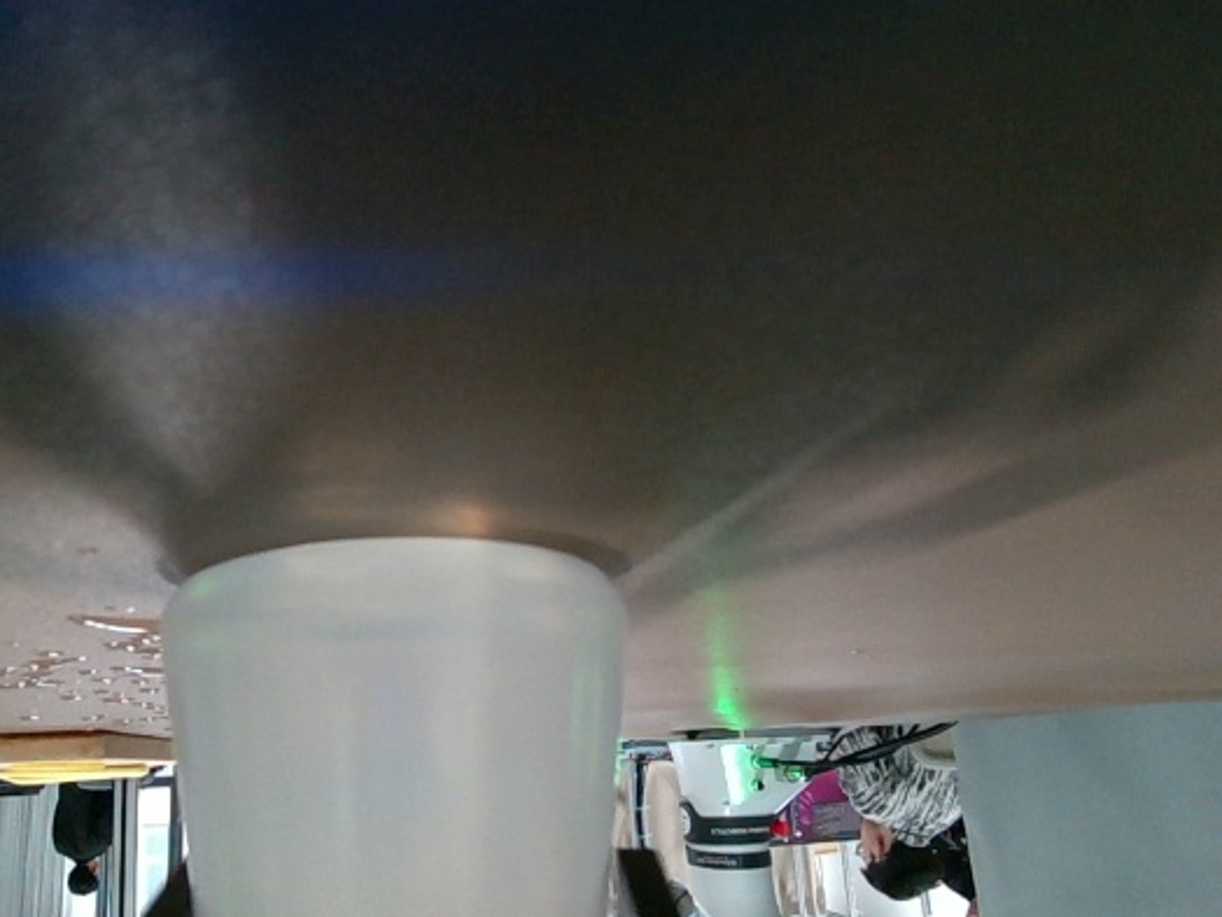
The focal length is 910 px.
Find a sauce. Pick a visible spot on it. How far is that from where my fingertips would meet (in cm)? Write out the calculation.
Where the fingertips would meet: pixel (424, 880), depth ≈ 16.4 cm
Sauce: pixel (399, 757), depth ≈ 10.9 cm
Ahead = object depth − fingertip depth = 10.9 − 16.4 = -5.5 cm
Right of the fingertips ≈ 0.1 cm
Down from the fingertips ≈ -3.5 cm
Distance = √(ahead² + right² + down²) = √((-5.5)² + 0.1² + (-3.5)²) = 6.5 cm
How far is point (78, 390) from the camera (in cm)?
6.9
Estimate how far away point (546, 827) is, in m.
0.116
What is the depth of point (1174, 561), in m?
0.151
